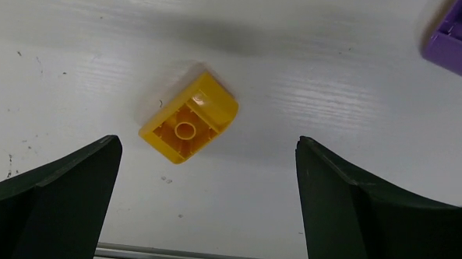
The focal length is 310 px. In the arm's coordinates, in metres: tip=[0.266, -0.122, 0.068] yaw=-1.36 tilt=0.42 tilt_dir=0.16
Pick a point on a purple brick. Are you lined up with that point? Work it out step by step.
Purple brick: pixel (448, 37)
Spot straight below the gripper: (201, 110)
Error right in the picture ≈ 0.142 m
Error up in the picture ≈ 0.041 m
Picture right, in the arm's axes = (cos(yaw), sin(yaw)) = (cos(-1.36), sin(-1.36)) = (0.209, -0.978)
Picture up, in the arm's axes = (-sin(yaw), cos(yaw)) = (0.978, 0.209)
Move = error right × picture right + error up × picture up = 0.142 × (0.209, -0.978) + 0.041 × (0.978, 0.209) = (0.070, -0.130) m
New position = tip + move = (0.266, -0.122) + (0.070, -0.130) = (0.336, -0.252) m
Distance to move = √(0.070² + (-0.130)²) = 0.148 m
Lined up (within 0.02 m)? 0.148 ≥ 0.02, so no
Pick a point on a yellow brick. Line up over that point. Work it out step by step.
Yellow brick: pixel (189, 119)
Spot straight below the gripper: (201, 110)
Error right in the picture ≈ -0.008 m
Error up in the picture ≈ -0.007 m
Picture right, in the arm's axes = (cos(yaw), sin(yaw)) = (cos(-1.36), sin(-1.36)) = (0.209, -0.978)
Picture up, in the arm's axes = (-sin(yaw), cos(yaw)) = (0.978, 0.209)
Move = error right × picture right + error up × picture up = -0.008 × (0.209, -0.978) + (-0.007) × (0.978, 0.209) = (-0.009, 0.006) m
New position = tip + move = (0.266, -0.122) + (-0.009, 0.006) = (0.257, -0.116) m
Distance to move = √((-0.009)² + 0.006²) = 0.011 m
Already lined up (within 0.02 m)? 0.011 < 0.02, so yes
